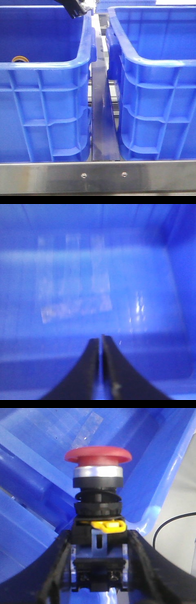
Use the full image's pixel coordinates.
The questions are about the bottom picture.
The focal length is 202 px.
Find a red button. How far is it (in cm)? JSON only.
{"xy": [98, 455], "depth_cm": 10.7}
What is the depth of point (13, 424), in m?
0.411
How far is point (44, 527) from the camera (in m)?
0.189
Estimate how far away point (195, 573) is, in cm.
57.1
